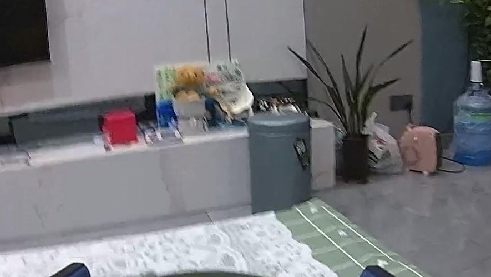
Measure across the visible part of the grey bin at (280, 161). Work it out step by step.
Physical span ~ 23.6 cm
Opposite edges: (250, 163), (311, 160)
Span in pixels = sqrt((311 - 250)**2 + (163 - 160)**2) = 61 px
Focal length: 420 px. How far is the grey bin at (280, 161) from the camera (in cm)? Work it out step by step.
Distance = focal length * physical span / span in pixels = 420 * 23.6 / 61 = 162.5 cm
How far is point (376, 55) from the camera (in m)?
2.111
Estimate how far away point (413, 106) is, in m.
2.270
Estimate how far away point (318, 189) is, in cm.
190.9
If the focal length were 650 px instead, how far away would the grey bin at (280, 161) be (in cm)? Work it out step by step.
Distance = focal length * physical span / span in pixels = 650 * 23.6 / 61 = 251.5 cm
